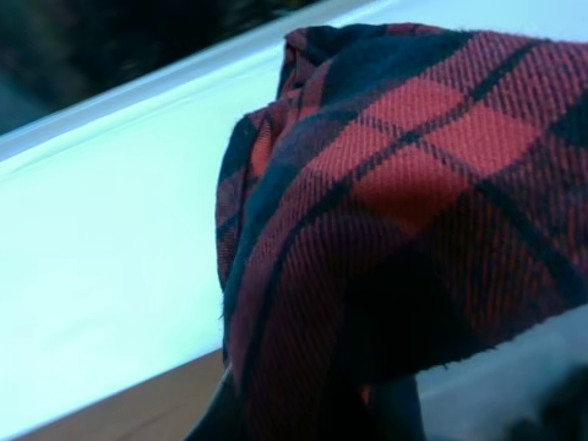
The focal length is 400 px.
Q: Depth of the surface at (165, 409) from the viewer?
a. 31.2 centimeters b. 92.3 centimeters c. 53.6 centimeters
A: c.
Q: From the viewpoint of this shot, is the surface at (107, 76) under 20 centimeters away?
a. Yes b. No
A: b.
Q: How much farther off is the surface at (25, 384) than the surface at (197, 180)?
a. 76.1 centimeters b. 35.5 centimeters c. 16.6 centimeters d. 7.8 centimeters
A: d.
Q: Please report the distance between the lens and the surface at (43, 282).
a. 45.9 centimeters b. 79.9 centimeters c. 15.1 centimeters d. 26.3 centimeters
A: a.
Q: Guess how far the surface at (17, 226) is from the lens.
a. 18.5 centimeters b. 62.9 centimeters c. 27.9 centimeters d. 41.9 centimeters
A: d.
